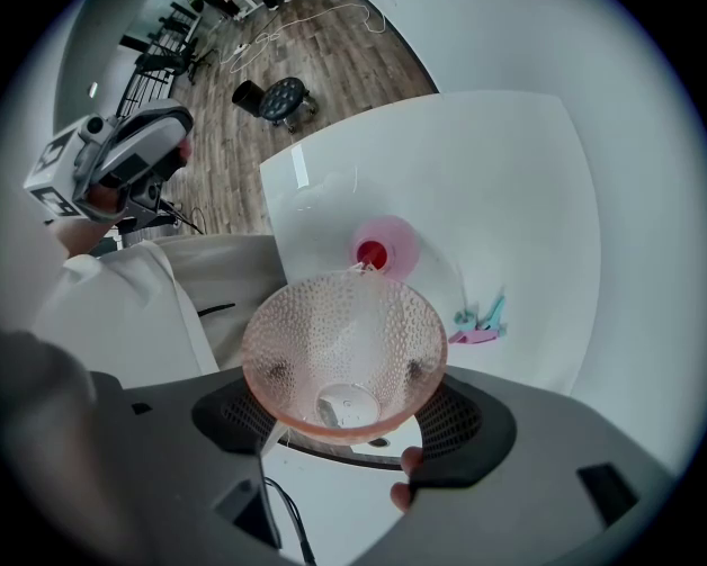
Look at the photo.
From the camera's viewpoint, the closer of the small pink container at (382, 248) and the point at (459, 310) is the small pink container at (382, 248).
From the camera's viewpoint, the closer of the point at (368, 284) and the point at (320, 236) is the point at (368, 284).
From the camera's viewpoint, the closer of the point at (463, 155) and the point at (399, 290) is the point at (399, 290).
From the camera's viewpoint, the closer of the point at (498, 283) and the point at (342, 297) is the point at (342, 297).
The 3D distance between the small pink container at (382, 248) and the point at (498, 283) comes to 226 mm.
